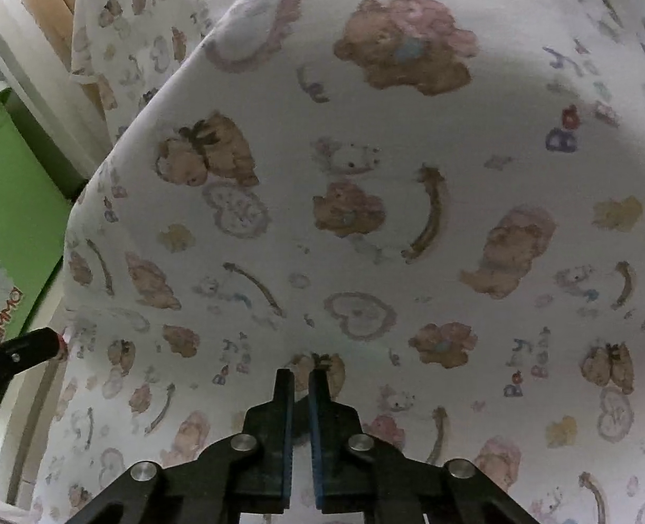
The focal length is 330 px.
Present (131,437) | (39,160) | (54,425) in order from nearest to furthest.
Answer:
(131,437) → (54,425) → (39,160)

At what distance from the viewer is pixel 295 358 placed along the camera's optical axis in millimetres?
176

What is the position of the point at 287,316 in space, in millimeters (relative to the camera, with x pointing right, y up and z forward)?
(-17, -27, 160)

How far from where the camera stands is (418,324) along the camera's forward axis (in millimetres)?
143

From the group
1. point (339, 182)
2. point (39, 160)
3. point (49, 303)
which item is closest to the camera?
point (339, 182)

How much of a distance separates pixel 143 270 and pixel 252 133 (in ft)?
0.335

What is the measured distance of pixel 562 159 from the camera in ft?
0.222

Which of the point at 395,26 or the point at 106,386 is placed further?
the point at 106,386

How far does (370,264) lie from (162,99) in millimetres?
94

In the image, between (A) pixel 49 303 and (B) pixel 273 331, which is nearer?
(B) pixel 273 331

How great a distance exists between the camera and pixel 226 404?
6.74 inches

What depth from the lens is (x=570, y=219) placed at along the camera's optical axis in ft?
0.262

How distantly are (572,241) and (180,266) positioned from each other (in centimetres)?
16.3

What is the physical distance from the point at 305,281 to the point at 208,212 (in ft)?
0.164

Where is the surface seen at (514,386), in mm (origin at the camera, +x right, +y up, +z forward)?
(95, -57, 129)

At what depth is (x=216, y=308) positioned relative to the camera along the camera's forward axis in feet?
0.560

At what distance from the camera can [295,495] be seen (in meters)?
0.127

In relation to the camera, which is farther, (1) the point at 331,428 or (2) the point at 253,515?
(2) the point at 253,515

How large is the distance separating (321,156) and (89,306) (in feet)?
0.670

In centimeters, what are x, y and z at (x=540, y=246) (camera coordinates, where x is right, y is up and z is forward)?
(7.4, 0.7, 9.2)

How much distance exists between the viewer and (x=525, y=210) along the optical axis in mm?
84

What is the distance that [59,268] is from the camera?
341 millimetres
